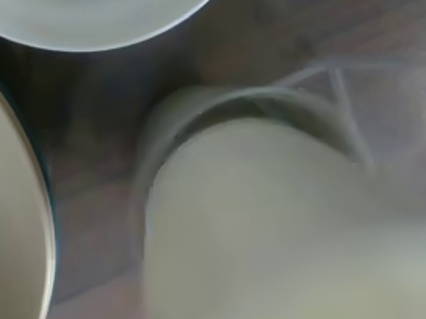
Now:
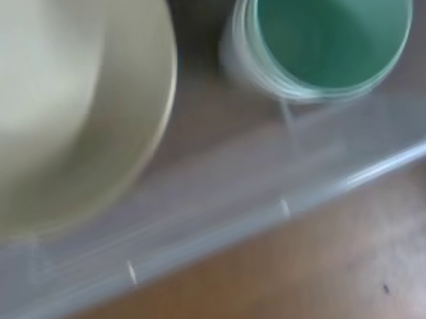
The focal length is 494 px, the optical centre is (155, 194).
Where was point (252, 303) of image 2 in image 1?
out of view
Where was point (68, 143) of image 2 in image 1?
out of view
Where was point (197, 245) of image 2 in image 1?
out of view
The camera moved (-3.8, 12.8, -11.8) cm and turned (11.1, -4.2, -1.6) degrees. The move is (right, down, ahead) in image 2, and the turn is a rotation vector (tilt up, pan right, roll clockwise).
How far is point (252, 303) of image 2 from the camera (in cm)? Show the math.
In image 1: out of view, so can't triangulate
Depth by eye ≈ 38.8 cm
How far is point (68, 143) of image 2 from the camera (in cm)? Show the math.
In image 1: out of view, so can't triangulate
Depth by eye ≈ 32.5 cm
